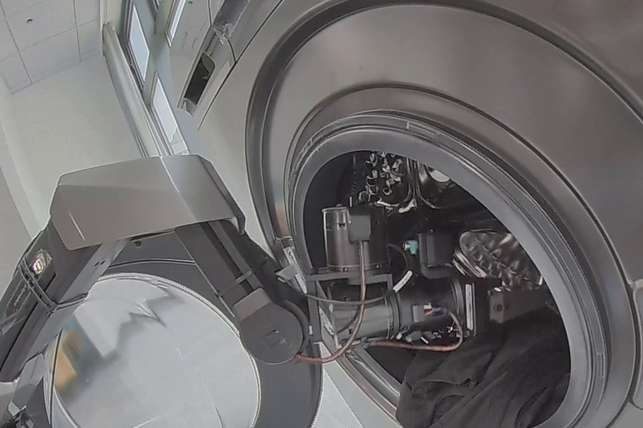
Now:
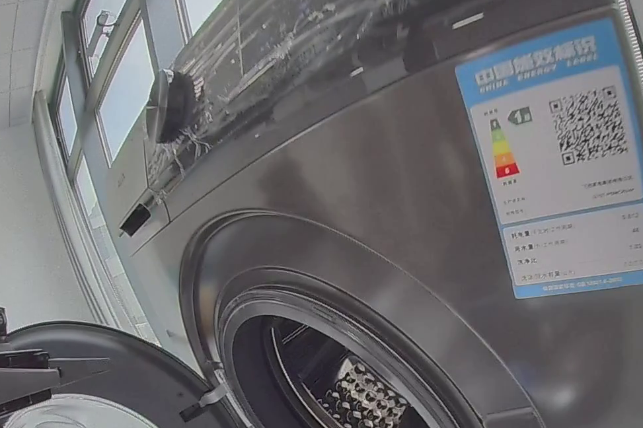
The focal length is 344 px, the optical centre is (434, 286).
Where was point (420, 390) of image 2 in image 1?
[551, 238]
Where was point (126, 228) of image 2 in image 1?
[190, 96]
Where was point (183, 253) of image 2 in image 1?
[251, 95]
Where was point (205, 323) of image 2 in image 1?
[274, 185]
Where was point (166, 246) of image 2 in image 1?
[232, 97]
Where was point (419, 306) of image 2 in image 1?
[573, 93]
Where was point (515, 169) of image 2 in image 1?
out of view
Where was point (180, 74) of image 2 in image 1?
out of view
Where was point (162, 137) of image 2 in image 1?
out of view
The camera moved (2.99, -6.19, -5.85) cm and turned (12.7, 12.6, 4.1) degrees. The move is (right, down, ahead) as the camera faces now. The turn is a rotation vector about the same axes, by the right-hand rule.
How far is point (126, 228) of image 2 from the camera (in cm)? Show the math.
In image 1: (190, 96)
Lens distortion: too large to triangulate
Depth ≈ 35.2 cm
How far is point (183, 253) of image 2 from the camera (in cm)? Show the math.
In image 1: (251, 95)
Lens distortion: too large to triangulate
Depth ≈ 30.2 cm
